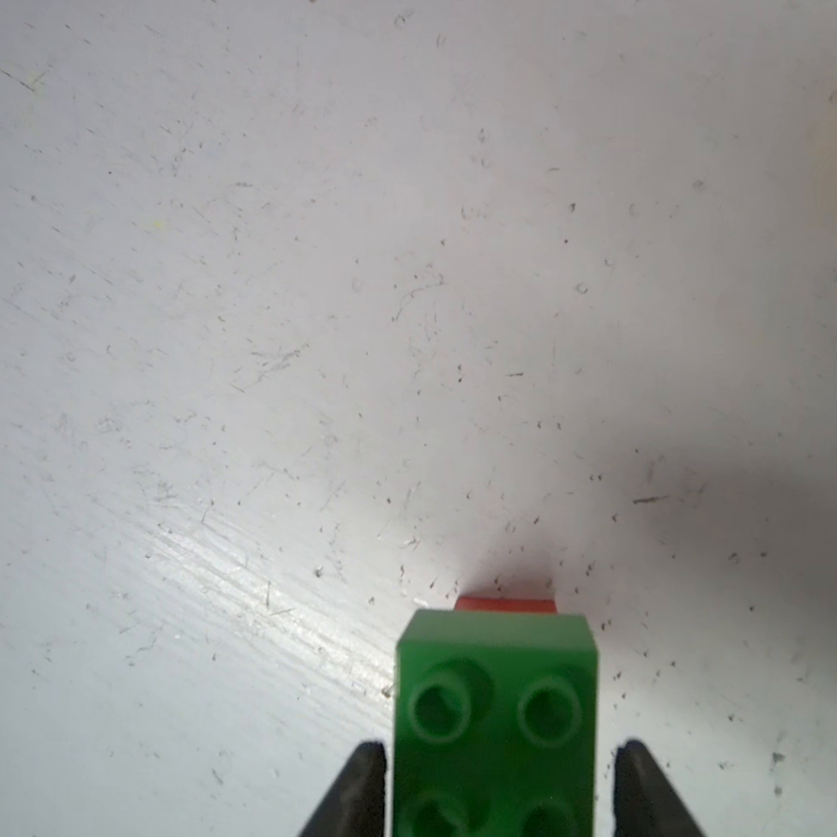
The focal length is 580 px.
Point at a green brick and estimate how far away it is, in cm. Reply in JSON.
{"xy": [496, 676], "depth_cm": 8.5}
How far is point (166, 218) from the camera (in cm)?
19.1
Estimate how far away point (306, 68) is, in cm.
19.0
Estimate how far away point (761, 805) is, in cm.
18.4
